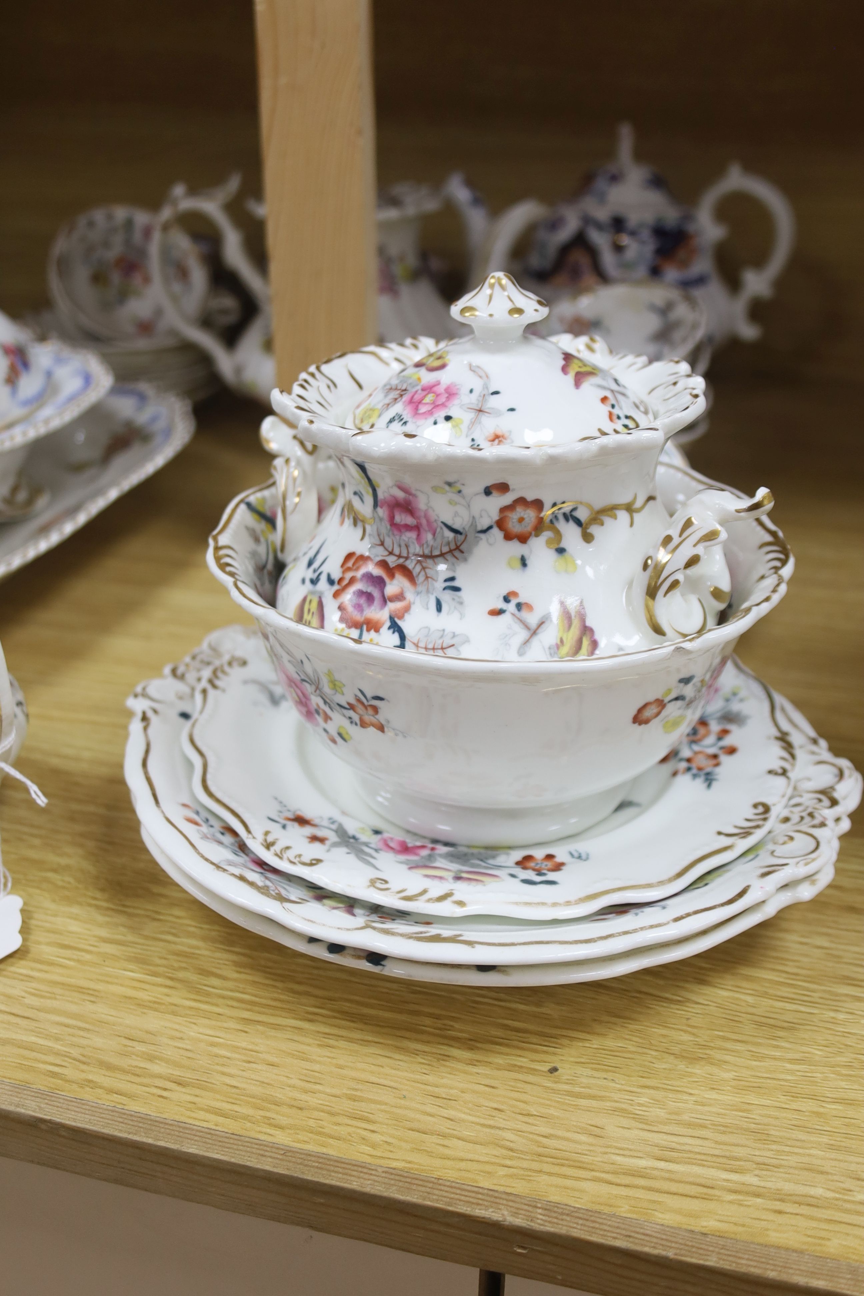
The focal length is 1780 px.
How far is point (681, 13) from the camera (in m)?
0.879
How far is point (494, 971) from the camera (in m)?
0.471
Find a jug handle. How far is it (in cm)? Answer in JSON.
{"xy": [227, 253], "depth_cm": 85.2}
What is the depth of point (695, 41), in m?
0.886
